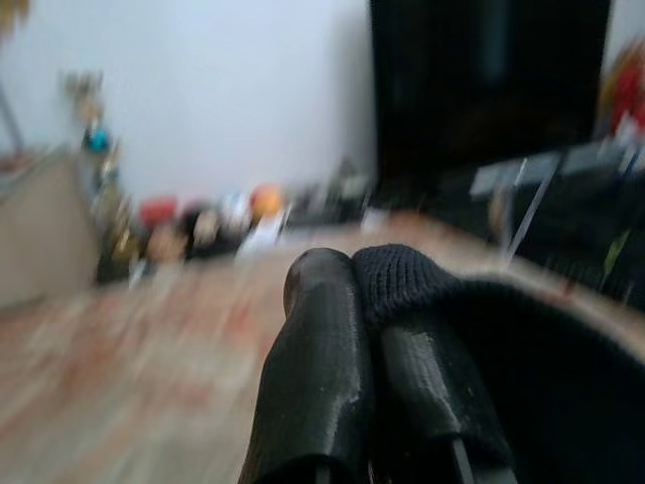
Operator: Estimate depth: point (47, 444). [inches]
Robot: The distance between the lens and point (47, 444) is 14 inches.
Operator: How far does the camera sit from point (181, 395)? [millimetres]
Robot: The depth of point (181, 395) is 405 millimetres.
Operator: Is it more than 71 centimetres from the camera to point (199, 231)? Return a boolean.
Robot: True
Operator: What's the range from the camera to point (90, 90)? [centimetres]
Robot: Point (90, 90) appears at a camera distance of 102 centimetres.
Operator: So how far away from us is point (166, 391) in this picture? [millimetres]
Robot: The range from the camera to point (166, 391) is 414 millimetres.
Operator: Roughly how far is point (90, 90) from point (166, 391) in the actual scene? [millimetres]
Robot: Between point (90, 90) and point (166, 391), the distance is 913 millimetres.
